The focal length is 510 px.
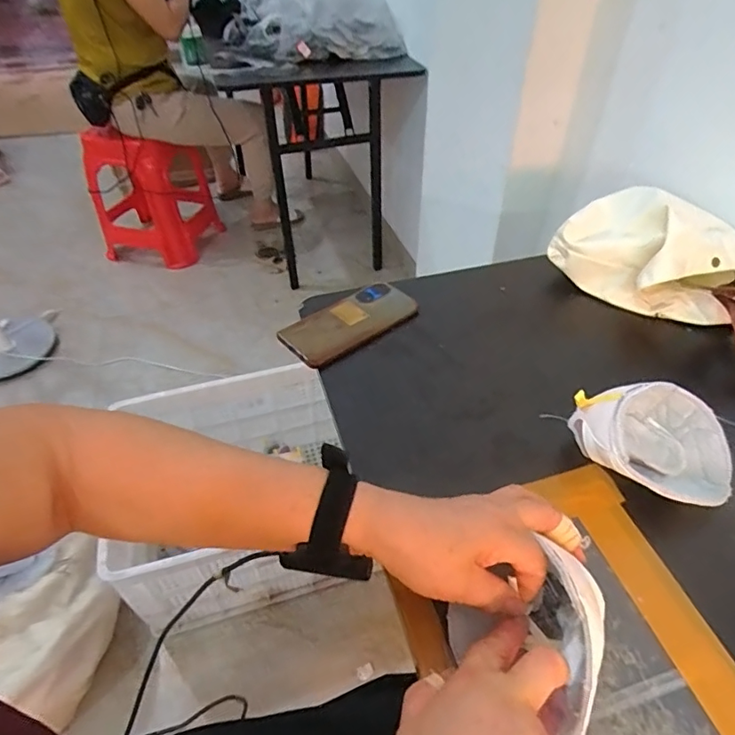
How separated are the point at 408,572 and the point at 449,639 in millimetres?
72

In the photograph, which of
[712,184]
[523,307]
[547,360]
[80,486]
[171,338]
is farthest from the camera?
[171,338]

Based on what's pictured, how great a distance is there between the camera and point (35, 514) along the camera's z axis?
28.8cm

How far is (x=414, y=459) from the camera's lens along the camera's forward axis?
50.0 centimetres

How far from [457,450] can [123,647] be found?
943 mm

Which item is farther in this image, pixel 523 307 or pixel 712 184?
pixel 712 184

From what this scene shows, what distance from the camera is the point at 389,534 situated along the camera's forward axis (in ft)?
1.097

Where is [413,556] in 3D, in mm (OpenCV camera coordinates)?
(30, 122, 328)

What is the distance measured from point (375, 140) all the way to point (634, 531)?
1.669m

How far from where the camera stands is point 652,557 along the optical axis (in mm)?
414

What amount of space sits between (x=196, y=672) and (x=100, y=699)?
0.572 feet

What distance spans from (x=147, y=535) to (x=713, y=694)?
0.391 meters

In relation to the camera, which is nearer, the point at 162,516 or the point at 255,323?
the point at 162,516

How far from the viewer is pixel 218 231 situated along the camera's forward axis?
2.265m

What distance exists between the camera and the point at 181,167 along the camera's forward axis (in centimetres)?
241.0

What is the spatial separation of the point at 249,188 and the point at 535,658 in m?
2.498

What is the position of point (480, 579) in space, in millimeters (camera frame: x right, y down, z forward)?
(75, 141, 337)

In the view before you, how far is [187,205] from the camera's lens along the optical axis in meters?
2.247

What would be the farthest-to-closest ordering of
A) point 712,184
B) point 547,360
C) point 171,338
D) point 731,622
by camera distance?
point 171,338 → point 712,184 → point 547,360 → point 731,622

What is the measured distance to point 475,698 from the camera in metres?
0.281

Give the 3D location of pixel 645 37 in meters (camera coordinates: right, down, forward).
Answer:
(0.442, -0.523, 0.807)

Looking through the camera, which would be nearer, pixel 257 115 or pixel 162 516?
pixel 162 516

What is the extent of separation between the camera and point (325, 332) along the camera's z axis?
1.985ft
